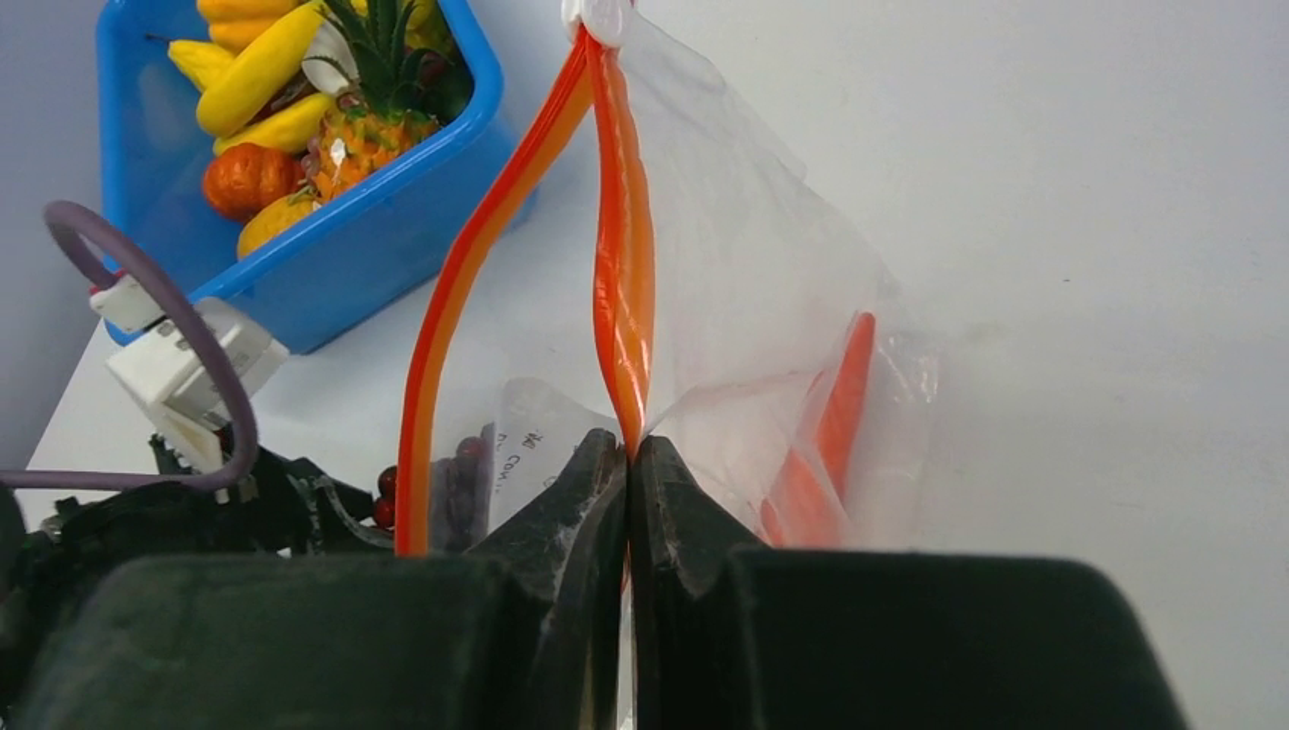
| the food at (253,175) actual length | 75 mm |
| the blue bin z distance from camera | 436 mm |
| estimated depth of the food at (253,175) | 517 mm |
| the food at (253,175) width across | 52 mm |
